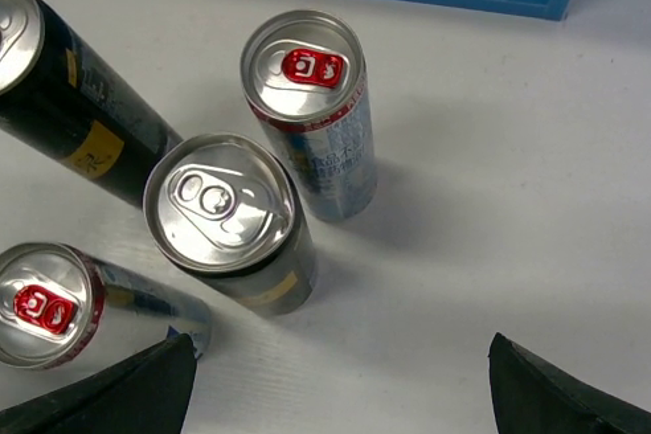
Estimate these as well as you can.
If we only count the gripper's forward direction, how far is the slim can at (303, 72) from the fingertips? Use a full sentence.
The slim can at (303, 72) lies ahead of the gripper tips, along the gripper axis, by 12.1 centimeters.
left/right distance from the fingertips to the slim can at (303, 72)
Use a full sentence.
The left-right offset of the slim can at (303, 72) with respect to the end effector is 1.8 centimeters to the left.
What's the distance between the gripper's fingertips and the beverage at (224, 216)? Use a full sentence.
Measured from the fingertips, the beverage at (224, 216) is 7.3 centimeters away.
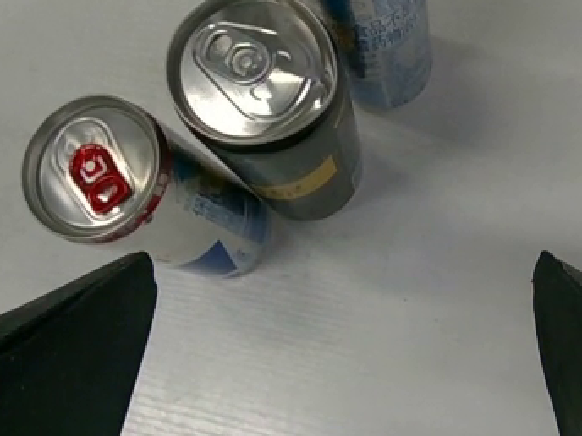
If we only count the gripper's forward direction, how far is the beverage at (258, 78) from the fingertips? Use a full sentence.
The beverage at (258, 78) lies ahead of the gripper tips, along the gripper axis, by 7.9 centimeters.
left/right distance from the fingertips to the slim can at (107, 179)
Use a full sentence.
The left-right offset of the slim can at (107, 179) with respect to the end effector is 8.2 centimeters to the left.
